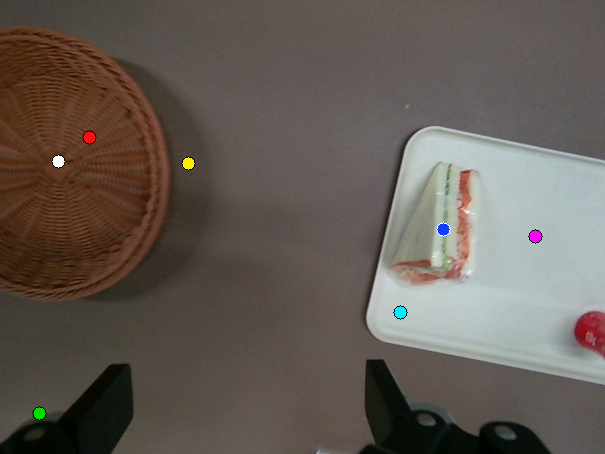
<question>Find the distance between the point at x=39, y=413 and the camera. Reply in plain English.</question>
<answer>Around 0.547m.</answer>
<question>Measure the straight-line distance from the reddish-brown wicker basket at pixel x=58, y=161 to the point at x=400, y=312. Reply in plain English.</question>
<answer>About 0.451m, straight-line.</answer>
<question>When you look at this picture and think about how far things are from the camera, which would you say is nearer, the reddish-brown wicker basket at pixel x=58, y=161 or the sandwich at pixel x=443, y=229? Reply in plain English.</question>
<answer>That would be the sandwich.</answer>
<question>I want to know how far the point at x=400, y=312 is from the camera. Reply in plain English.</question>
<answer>That's 0.496m.</answer>
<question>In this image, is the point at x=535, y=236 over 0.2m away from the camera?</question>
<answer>yes</answer>
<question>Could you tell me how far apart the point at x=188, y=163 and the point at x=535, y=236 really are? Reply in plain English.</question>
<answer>Close to 0.427m.</answer>
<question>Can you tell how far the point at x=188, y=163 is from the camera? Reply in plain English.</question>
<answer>About 0.483m from the camera.</answer>
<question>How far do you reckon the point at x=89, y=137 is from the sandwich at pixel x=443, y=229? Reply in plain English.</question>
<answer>My estimate is 0.409m.</answer>
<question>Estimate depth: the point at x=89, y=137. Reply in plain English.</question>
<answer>0.467m or so.</answer>
